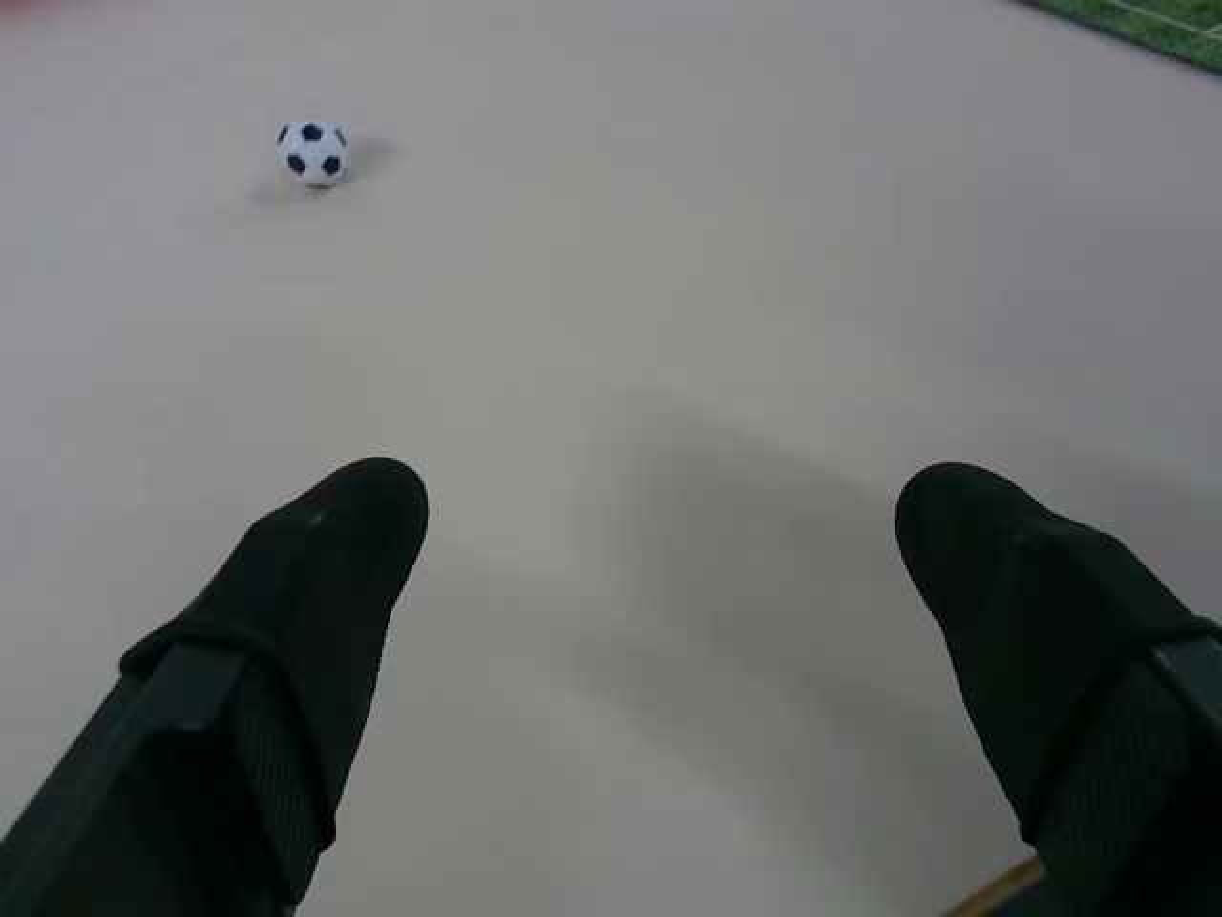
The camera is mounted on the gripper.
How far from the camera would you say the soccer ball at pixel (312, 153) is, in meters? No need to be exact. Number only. 0.28
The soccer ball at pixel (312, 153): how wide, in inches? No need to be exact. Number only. 1
